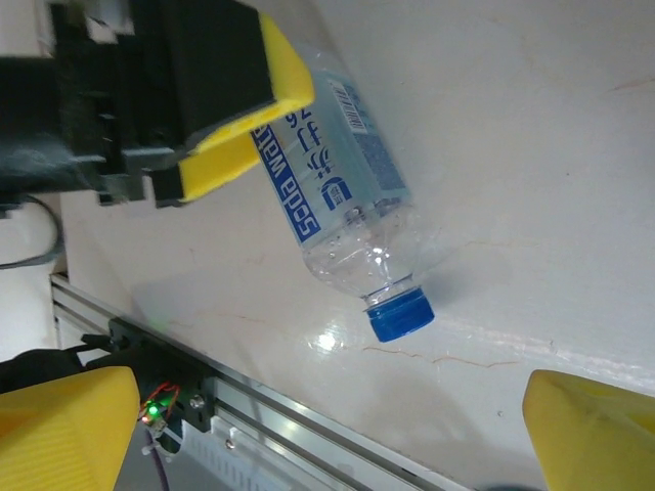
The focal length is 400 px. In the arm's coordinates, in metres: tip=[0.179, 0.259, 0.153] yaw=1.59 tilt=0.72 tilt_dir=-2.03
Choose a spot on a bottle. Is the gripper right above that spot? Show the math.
Bottle: pixel (340, 186)
Where the gripper would land: (501, 278)
Offset right in the image: about -0.062 m
Offset up in the image: about 0.046 m
Image right, in the arm's axes = (cos(yaw), sin(yaw)) = (cos(1.59), sin(1.59)) = (-0.019, 1.000)
Image up, in the arm's axes = (-sin(yaw), cos(yaw)) = (-1.000, -0.019)
Move = offset right * image right + offset up * image up = -0.062 * (-0.019, 1.000) + 0.046 * (-1.000, -0.019) = (-0.045, -0.063) m
New position = tip + move = (0.179, 0.259) + (-0.045, -0.063) = (0.134, 0.196) m
Distance to move = sqrt((-0.045)^2 + (-0.063)^2) = 0.077 m
Lined up (within 0.02 m)? 0.077 >= 0.02, so no
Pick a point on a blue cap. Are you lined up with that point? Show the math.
Blue cap: pixel (403, 314)
Where the gripper would land: (501, 278)
Offset right in the image: about -0.037 m
Offset up in the image: about -0.018 m
Image right, in the arm's axes = (cos(yaw), sin(yaw)) = (cos(1.59), sin(1.59)) = (-0.019, 1.000)
Image up, in the arm's axes = (-sin(yaw), cos(yaw)) = (-1.000, -0.019)
Move = offset right * image right + offset up * image up = -0.037 * (-0.019, 1.000) + (-0.018) * (-1.000, -0.019) = (0.019, -0.037) m
New position = tip + move = (0.179, 0.259) + (0.019, -0.037) = (0.198, 0.222) m
Distance to move = sqrt(0.019^2 + (-0.037)^2) = 0.042 m
Lined up (within 0.02 m)? 0.042 >= 0.02, so no
